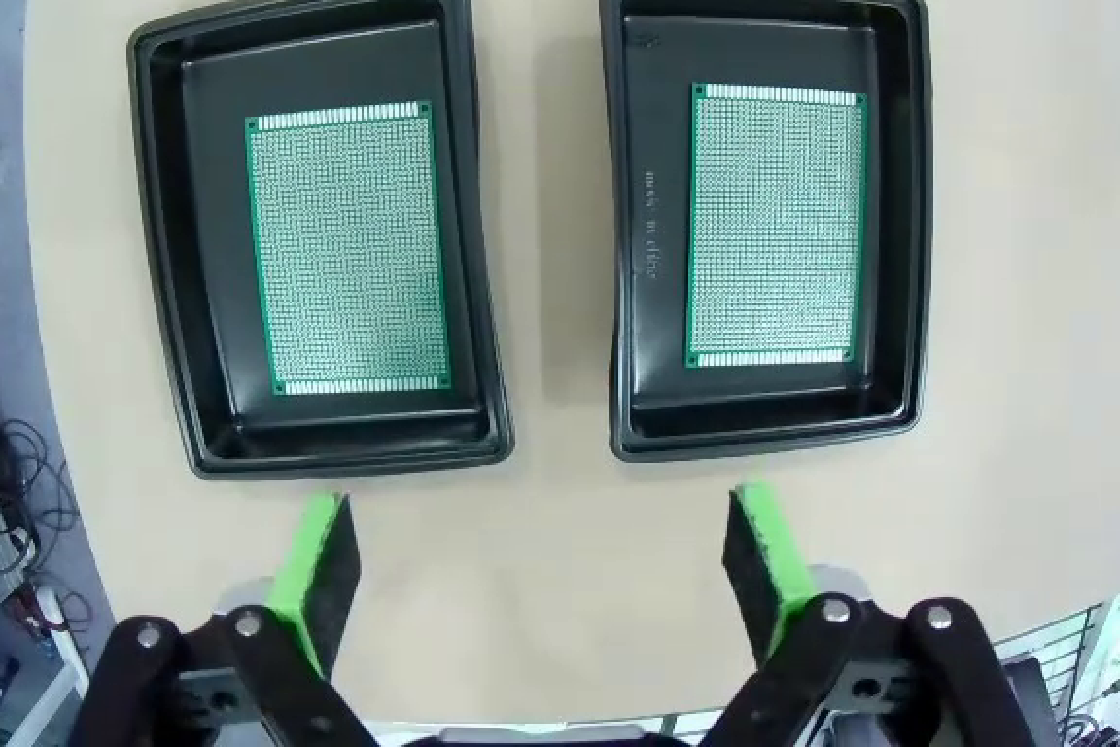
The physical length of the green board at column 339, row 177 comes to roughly 11.9 cm.
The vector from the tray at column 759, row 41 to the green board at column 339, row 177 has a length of 18.3 cm.
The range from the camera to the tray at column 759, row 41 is 27.0 cm.
